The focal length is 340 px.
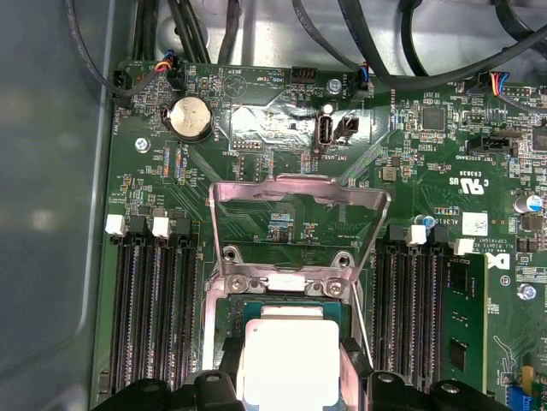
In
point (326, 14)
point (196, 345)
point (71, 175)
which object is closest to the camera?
point (71, 175)

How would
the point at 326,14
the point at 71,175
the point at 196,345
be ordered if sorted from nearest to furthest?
the point at 71,175 → the point at 196,345 → the point at 326,14

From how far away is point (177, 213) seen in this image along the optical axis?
0.544ft

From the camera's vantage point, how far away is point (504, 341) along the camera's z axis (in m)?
0.166

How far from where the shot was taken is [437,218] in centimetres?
17.0

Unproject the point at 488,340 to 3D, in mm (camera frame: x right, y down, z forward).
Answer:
(107, 65, 166)

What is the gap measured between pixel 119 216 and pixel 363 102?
0.130 metres

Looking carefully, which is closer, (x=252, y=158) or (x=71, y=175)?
(x=71, y=175)

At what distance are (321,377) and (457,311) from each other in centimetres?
6.7

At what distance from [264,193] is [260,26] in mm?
120

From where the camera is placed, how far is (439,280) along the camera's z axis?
0.162m

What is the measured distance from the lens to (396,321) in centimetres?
16.2

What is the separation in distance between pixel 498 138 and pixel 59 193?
197mm

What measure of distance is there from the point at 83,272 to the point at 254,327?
8.1cm

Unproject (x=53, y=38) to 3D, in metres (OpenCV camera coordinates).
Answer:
(-0.080, -0.063, 0.123)

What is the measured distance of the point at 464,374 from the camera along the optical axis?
0.143 m

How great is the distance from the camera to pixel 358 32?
0.128m

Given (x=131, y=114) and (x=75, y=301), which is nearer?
(x=75, y=301)

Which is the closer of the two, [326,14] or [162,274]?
[162,274]

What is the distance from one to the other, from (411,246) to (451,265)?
0.021m

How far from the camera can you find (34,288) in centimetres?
12.1

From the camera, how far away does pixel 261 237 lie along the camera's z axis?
166 millimetres

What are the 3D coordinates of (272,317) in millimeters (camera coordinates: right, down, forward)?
(0, 49, 153)
